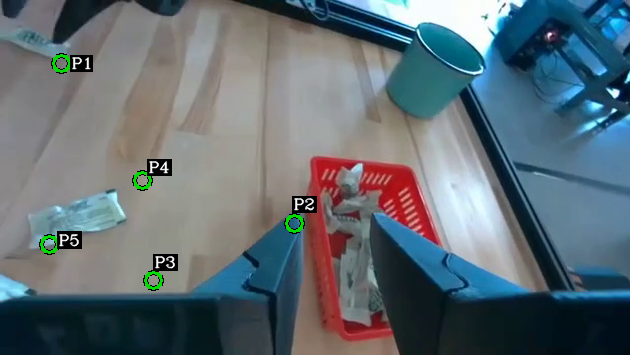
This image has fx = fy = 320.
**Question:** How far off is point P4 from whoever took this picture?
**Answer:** Its depth is about 28.0 centimeters.

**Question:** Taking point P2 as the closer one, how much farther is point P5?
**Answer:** 12.7 centimeters farther.

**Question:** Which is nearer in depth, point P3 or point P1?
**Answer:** Closer: point P3

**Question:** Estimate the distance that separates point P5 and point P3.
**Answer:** The distance is about 7.4 centimeters.

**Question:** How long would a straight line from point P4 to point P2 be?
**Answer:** Straight line: 23.4 centimeters.

